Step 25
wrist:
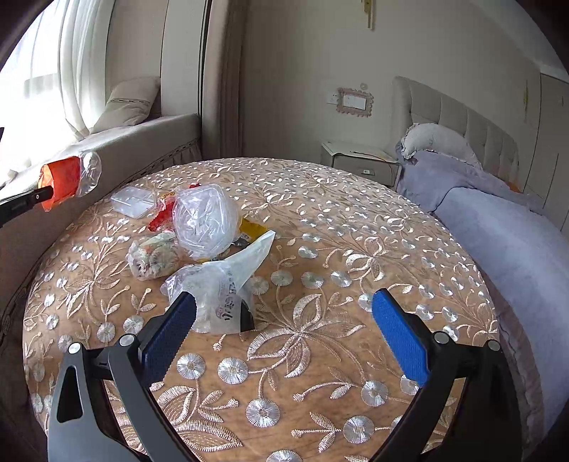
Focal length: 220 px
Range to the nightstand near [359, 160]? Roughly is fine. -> approximately 1195 mm
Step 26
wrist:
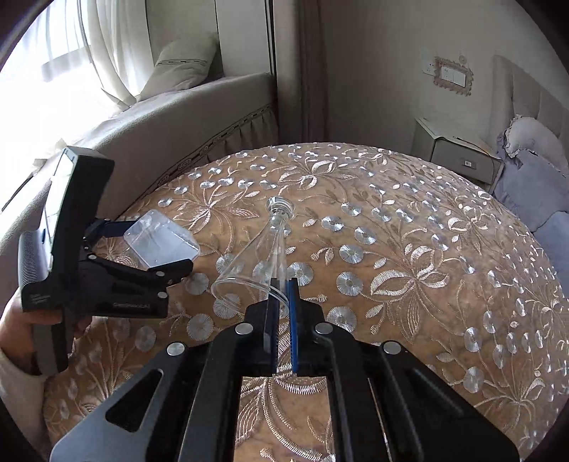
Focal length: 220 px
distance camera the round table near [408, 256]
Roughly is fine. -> approximately 195 mm
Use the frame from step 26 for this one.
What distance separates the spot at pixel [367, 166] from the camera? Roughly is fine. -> approximately 321 mm
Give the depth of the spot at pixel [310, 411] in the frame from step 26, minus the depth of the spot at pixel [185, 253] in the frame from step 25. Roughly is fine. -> -113 mm
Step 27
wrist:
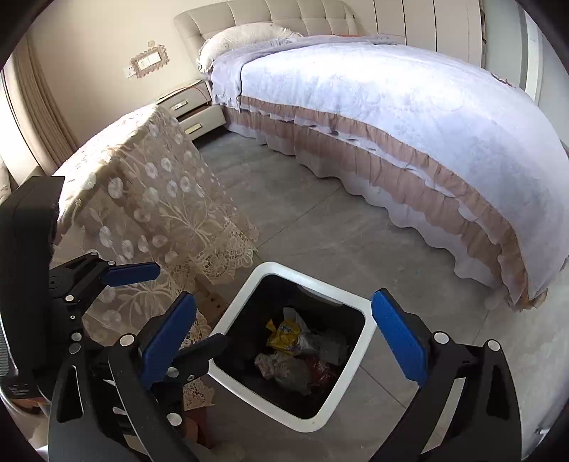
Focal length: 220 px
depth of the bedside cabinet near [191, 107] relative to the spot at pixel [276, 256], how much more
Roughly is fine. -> approximately 454 mm
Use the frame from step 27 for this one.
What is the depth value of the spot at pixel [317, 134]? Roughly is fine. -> approximately 725 mm
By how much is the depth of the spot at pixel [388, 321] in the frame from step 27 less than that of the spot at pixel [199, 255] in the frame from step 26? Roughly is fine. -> 122 mm
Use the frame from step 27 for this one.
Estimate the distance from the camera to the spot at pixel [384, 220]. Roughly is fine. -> approximately 701 mm
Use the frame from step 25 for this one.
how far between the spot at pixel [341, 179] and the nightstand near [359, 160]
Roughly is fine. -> approximately 804 mm
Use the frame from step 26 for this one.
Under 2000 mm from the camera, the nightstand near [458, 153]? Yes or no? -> yes
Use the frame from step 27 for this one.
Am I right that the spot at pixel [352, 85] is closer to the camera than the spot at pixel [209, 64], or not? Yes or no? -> yes
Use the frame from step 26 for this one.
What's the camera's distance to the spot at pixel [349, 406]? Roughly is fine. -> approximately 43 mm
